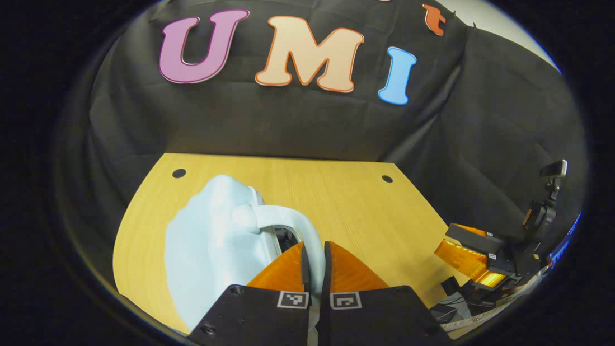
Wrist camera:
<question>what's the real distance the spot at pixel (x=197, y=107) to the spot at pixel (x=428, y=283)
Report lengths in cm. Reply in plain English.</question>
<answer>Measured point to point, the spot at pixel (x=197, y=107) and the spot at pixel (x=428, y=283) are 95.5 cm apart.</answer>
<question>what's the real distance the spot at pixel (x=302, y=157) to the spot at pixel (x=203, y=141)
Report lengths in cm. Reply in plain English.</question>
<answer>Measured point to point, the spot at pixel (x=302, y=157) and the spot at pixel (x=203, y=141) are 41.7 cm apart.</answer>
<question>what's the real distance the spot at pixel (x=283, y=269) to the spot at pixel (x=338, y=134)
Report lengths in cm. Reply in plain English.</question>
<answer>Measured point to point, the spot at pixel (x=283, y=269) and the spot at pixel (x=338, y=134) are 68.2 cm apart.</answer>
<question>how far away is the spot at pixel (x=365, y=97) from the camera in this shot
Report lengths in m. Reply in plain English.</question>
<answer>The depth of the spot at pixel (x=365, y=97) is 0.611 m.</answer>
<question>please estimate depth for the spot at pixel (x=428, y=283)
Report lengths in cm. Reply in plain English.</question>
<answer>Along the camera's viewing axis, the spot at pixel (x=428, y=283) is 32.9 cm out.</answer>
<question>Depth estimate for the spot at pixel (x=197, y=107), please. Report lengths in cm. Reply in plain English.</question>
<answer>The z-distance from the camera to the spot at pixel (x=197, y=107) is 48.6 cm.</answer>
